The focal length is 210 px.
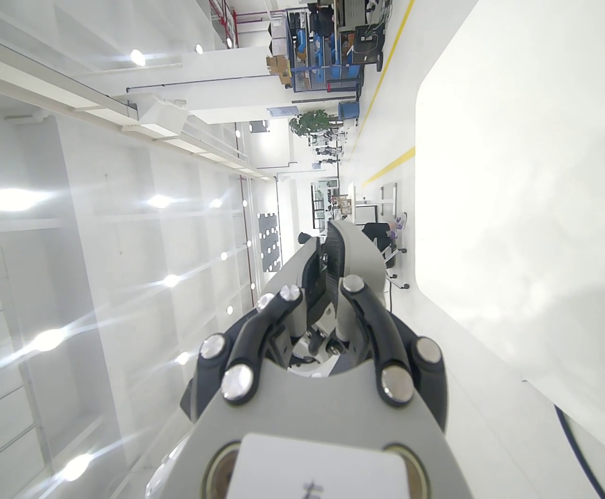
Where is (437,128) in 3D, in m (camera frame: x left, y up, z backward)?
(-0.275, 0.248, -0.495)

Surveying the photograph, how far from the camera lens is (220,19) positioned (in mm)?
5537

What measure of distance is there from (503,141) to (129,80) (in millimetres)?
6794

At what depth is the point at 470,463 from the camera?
1486 millimetres

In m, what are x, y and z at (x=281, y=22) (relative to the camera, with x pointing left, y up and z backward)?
(0.753, 4.052, -4.049)

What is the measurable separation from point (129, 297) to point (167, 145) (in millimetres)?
3564

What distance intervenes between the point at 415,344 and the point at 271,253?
7865 millimetres

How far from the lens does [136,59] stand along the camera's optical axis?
4.468 meters

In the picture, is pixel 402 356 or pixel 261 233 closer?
pixel 402 356

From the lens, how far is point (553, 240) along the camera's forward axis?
25.0 cm

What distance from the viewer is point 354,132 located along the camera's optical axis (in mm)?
5526

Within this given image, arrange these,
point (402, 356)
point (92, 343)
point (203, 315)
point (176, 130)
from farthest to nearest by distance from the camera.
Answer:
point (203, 315) → point (176, 130) → point (92, 343) → point (402, 356)

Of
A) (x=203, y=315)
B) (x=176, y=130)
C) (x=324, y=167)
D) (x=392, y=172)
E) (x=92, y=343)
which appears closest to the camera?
(x=392, y=172)

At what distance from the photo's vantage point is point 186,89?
4673 millimetres

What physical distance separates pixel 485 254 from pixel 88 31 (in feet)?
22.748

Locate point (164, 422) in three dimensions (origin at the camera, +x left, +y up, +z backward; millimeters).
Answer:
(3206, -3880, -4330)

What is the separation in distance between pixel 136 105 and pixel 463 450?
6969mm

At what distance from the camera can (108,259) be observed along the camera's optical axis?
3.961 m

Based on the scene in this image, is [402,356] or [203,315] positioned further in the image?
[203,315]

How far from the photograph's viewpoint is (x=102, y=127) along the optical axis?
4113mm

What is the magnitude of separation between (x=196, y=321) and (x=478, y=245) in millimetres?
6366

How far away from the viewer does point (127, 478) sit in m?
3.539

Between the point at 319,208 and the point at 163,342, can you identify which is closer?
the point at 163,342
